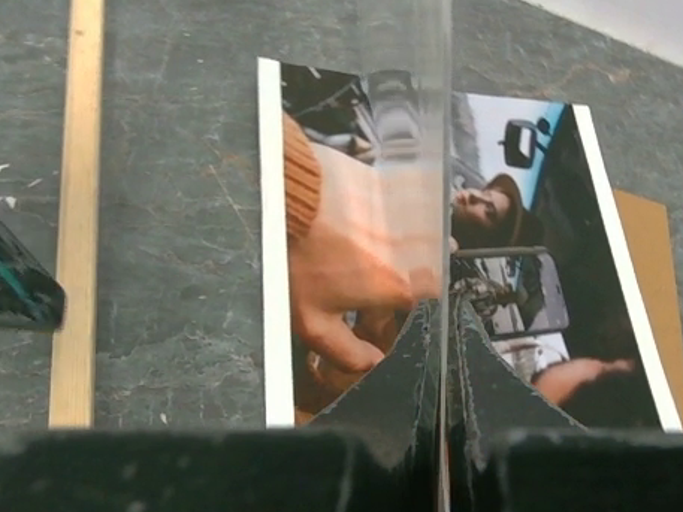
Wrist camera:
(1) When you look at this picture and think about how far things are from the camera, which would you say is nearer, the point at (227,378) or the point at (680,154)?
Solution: The point at (227,378).
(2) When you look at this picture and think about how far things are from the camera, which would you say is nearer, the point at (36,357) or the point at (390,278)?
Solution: The point at (36,357).
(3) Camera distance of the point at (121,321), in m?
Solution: 0.395 m.
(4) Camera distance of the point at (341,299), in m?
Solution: 0.429 m.
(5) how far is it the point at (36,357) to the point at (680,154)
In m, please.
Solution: 0.560 m.
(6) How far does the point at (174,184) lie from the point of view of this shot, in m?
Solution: 0.443 m.
